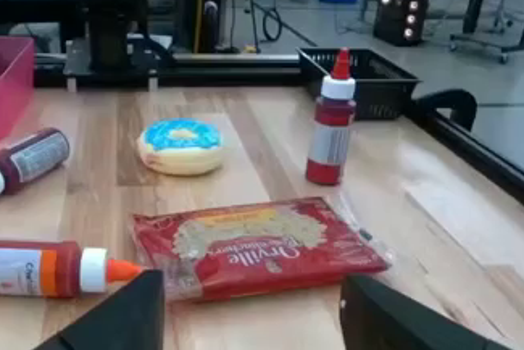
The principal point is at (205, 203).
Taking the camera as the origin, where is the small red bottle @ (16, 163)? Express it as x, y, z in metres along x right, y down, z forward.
-0.157, -0.034, 0.435
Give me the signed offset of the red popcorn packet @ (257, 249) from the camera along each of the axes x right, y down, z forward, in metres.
0.035, 0.031, 0.359
